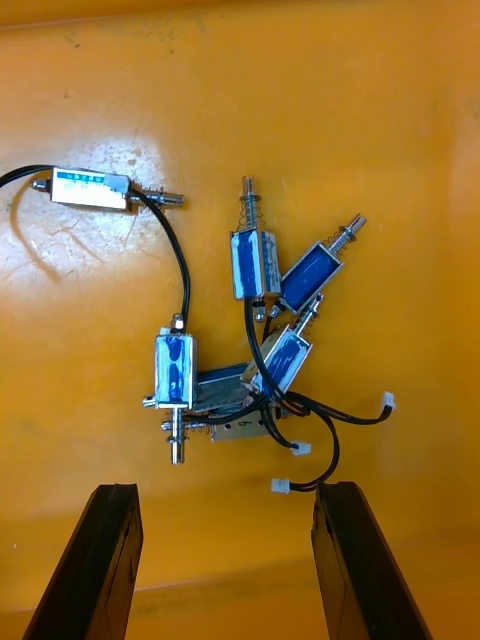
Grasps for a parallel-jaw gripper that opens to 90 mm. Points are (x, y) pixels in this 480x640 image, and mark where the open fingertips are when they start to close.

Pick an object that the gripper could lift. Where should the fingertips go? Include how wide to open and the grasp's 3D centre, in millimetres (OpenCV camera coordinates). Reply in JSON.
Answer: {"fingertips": [[100, 239], [130, 151]], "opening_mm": 39, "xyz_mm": [-48, -48, 164]}

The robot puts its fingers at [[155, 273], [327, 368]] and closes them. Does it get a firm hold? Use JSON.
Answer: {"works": true}

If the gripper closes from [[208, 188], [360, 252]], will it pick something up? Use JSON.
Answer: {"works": false, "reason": "slips"}

